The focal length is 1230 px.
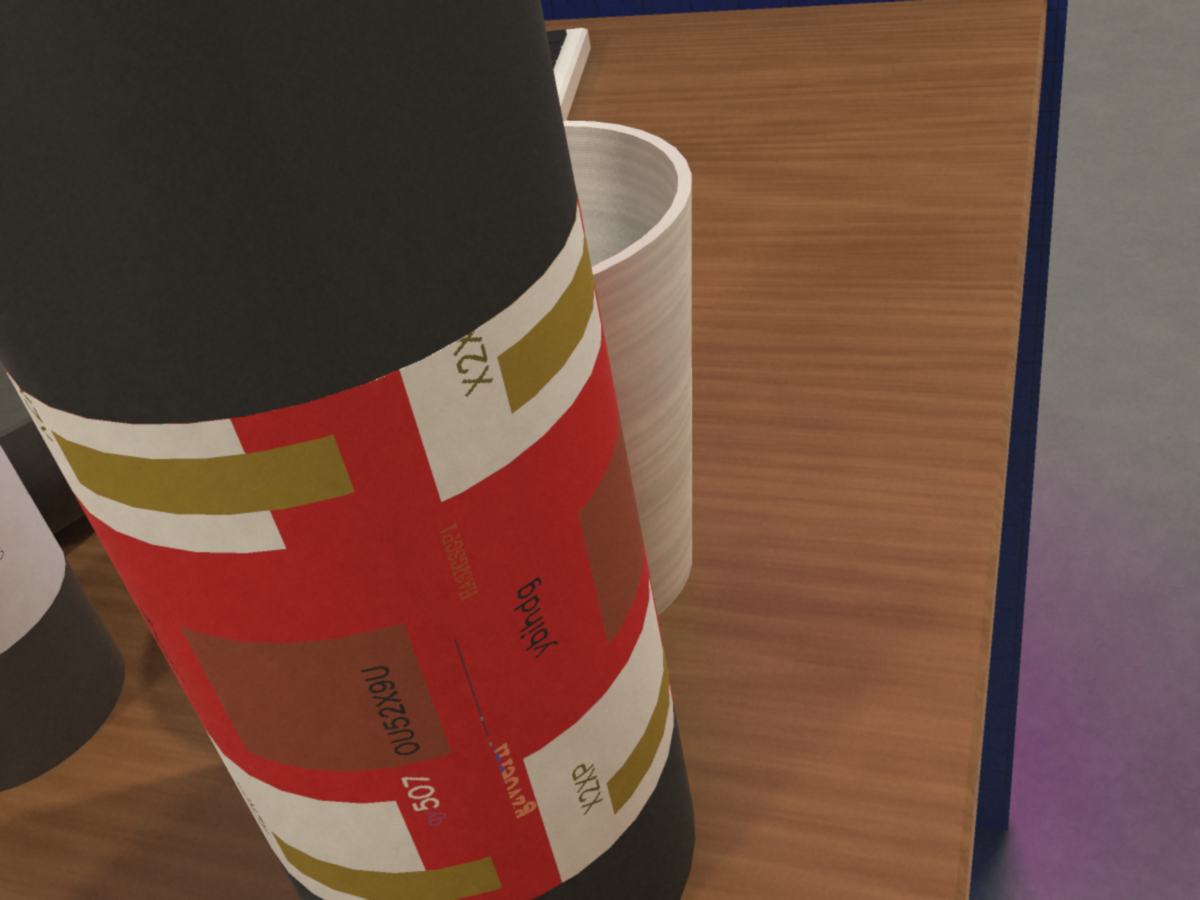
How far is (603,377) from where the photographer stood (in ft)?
0.638

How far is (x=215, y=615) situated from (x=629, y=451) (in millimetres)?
126

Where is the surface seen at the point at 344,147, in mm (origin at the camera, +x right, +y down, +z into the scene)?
(-29, -34, 138)

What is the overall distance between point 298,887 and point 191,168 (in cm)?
15.8

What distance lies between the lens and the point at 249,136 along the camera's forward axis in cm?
13.3

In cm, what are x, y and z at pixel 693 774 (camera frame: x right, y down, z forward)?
(2.2, 7.6, 28.8)

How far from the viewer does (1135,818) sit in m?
1.050

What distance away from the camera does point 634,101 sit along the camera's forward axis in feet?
1.974

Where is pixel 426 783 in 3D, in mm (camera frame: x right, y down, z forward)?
(-28, 54, 199)

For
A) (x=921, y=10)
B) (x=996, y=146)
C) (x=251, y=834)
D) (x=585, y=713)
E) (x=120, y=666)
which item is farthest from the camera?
(x=921, y=10)

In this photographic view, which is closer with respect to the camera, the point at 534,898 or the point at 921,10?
the point at 534,898

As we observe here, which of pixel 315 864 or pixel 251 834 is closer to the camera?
pixel 315 864

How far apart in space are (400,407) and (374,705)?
2.09 inches

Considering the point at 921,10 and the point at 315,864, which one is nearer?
the point at 315,864

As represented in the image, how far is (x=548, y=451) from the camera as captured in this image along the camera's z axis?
7.04 inches

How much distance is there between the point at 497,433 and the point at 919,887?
0.496 ft

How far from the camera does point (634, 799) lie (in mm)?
231

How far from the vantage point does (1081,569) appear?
128.0 centimetres

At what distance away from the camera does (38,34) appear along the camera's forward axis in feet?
0.404

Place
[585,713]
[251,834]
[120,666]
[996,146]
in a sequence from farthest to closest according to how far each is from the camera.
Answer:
1. [996,146]
2. [120,666]
3. [251,834]
4. [585,713]

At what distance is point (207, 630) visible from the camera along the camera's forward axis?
181 mm

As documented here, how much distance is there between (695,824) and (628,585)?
90 mm
